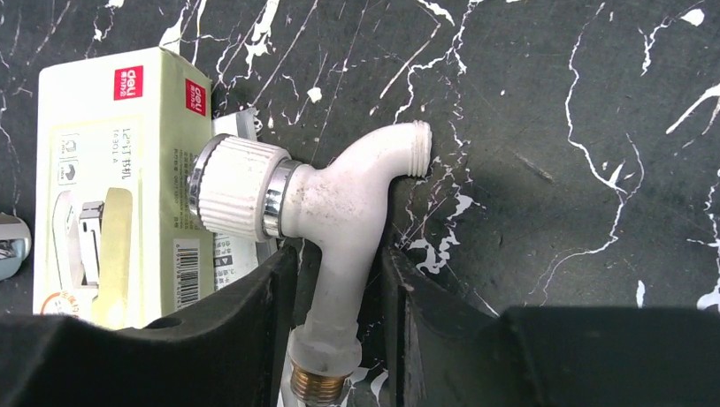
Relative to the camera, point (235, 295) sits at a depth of 0.091 m.
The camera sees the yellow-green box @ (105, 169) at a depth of 0.139 m.
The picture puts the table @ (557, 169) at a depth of 0.138 m.
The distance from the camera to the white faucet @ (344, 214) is 0.135 m.
